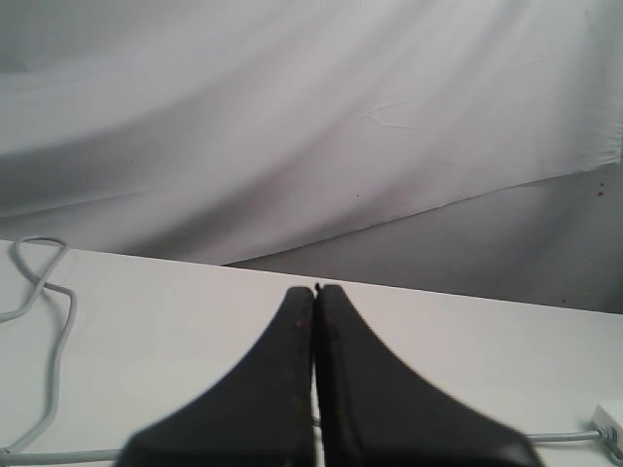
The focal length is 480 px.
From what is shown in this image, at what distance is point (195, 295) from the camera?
23.86 inches

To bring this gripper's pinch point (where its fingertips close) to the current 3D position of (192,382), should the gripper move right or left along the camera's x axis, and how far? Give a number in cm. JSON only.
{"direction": "left", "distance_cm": 11.2}

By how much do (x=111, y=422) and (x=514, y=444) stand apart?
0.411m

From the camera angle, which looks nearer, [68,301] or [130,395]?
[130,395]

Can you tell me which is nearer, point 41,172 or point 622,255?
point 41,172

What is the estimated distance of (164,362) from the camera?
474 mm

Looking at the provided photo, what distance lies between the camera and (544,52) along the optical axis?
918 millimetres

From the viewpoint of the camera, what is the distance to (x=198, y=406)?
0.066m

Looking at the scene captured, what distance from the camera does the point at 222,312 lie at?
1.890 ft

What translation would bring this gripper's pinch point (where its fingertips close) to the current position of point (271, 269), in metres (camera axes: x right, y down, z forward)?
(-0.083, 0.090, 0.887)

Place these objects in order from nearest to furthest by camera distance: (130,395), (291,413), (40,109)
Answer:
(291,413), (130,395), (40,109)

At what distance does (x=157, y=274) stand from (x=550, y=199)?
81.3 centimetres

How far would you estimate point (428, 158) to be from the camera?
0.966 metres

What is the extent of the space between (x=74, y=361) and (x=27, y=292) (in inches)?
5.77

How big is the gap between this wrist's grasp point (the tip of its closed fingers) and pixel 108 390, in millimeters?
375

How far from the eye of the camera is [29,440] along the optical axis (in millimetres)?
356

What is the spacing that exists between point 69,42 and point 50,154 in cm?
18.1

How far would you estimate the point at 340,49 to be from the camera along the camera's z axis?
859mm

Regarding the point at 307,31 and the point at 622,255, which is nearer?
the point at 307,31

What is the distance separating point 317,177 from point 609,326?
53.9cm

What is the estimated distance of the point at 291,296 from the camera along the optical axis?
0.348ft

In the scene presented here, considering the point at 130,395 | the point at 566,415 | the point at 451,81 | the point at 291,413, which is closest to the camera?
the point at 291,413

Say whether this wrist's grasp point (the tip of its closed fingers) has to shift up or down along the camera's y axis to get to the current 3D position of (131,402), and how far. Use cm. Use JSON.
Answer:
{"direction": "down", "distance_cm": 13.2}

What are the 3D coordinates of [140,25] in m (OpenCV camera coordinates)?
(-0.268, -0.295, 0.767)

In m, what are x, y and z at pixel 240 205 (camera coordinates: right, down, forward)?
(-0.133, -0.012, 0.921)

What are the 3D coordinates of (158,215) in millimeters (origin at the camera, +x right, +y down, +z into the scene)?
(-275, 6, 869)

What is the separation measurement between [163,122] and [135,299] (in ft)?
1.166
